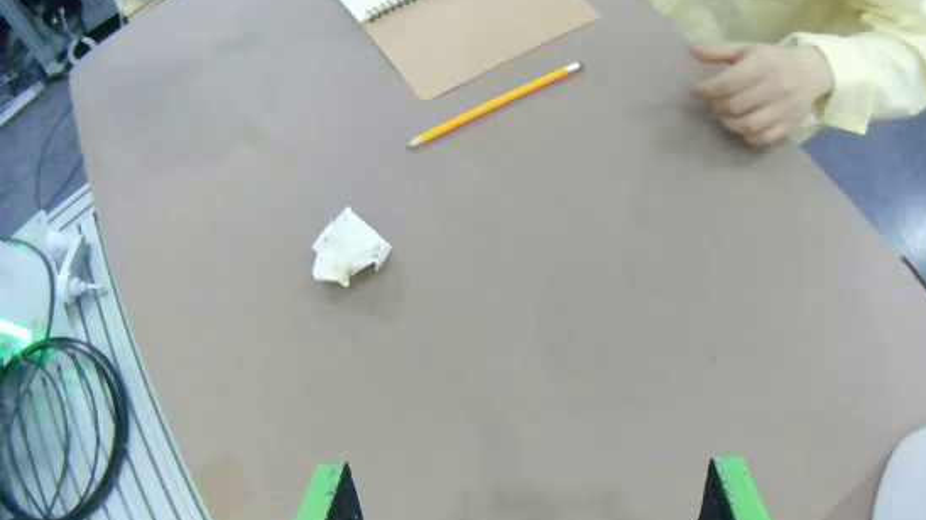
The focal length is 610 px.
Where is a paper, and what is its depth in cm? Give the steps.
Position in the image: (347, 247)
Edge pixels: (321, 279), (371, 228)
Apparent size = sqrt((371 - 321)^2 + (279 - 228)^2) = 71 px
True size: about 5.7 cm
Depth = focal length * true size / apparent size = 610 * 5.7 / 71 = 49.0 cm
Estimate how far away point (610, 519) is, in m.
0.41
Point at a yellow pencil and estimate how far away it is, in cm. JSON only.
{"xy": [561, 73], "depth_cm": 54.4}
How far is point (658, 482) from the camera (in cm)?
42.1
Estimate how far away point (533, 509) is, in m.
0.41
